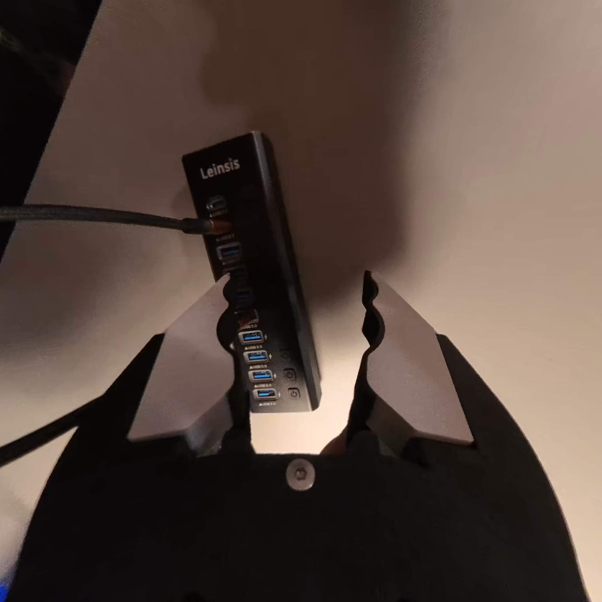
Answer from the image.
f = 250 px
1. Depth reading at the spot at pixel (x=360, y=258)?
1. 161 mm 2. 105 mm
1
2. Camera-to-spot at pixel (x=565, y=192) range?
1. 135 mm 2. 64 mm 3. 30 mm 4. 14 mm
1
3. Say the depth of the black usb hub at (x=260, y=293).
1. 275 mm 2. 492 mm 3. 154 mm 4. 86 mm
3
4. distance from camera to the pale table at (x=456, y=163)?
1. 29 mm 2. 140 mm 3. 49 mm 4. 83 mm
2
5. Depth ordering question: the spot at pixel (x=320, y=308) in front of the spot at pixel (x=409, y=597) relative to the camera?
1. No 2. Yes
1
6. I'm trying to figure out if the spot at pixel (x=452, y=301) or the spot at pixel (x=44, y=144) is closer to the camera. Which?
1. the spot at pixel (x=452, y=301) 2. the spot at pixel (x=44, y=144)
1
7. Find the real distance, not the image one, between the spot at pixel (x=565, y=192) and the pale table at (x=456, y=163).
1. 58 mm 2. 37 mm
1
